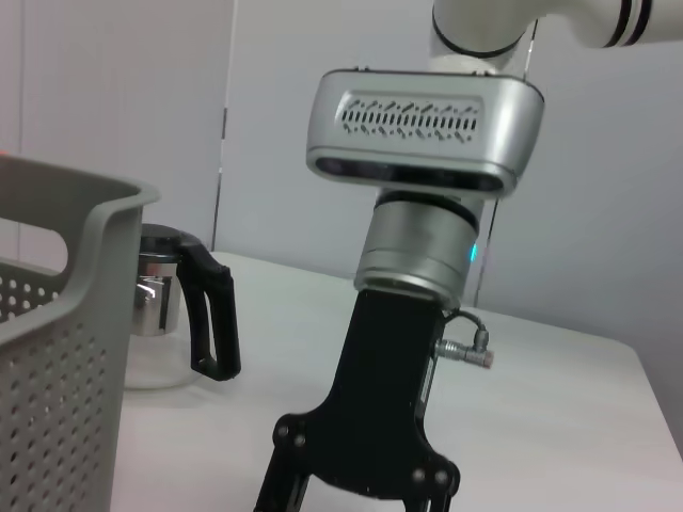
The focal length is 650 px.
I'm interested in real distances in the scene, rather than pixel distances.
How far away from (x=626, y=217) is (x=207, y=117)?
55.3cm

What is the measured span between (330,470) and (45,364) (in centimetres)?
12.8

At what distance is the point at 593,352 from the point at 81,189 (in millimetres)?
630

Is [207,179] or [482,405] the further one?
[207,179]

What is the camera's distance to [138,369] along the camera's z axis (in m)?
0.543

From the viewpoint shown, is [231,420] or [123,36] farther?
[123,36]

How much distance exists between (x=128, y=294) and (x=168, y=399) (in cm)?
21.9

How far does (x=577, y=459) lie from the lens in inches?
20.88

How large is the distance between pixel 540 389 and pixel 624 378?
129 mm

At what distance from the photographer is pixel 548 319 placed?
87.4cm

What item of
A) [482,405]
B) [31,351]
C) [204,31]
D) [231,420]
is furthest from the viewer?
[204,31]

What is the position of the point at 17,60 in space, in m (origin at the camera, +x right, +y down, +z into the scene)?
(-0.262, -0.166, 0.544)

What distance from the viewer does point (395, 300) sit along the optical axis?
0.302 meters

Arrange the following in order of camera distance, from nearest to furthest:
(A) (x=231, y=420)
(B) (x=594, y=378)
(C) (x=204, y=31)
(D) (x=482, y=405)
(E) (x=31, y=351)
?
(E) (x=31, y=351), (A) (x=231, y=420), (D) (x=482, y=405), (B) (x=594, y=378), (C) (x=204, y=31)

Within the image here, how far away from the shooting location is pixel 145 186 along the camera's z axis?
0.339 metres

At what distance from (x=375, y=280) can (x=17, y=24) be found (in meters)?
0.414

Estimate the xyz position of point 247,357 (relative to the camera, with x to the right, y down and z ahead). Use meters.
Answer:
(-0.082, 0.093, 0.614)

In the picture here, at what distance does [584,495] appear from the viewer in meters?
0.481

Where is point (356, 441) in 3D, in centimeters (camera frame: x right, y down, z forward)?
(1.0, 8.0, 28.7)

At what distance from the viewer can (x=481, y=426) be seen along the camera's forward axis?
0.557m

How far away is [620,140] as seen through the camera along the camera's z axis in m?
0.801

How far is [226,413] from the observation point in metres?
0.511

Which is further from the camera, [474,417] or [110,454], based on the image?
[474,417]
